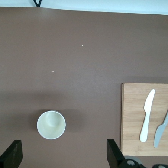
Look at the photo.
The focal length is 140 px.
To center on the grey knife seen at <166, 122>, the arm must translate right.
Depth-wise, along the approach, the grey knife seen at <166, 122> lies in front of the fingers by 28.9cm.
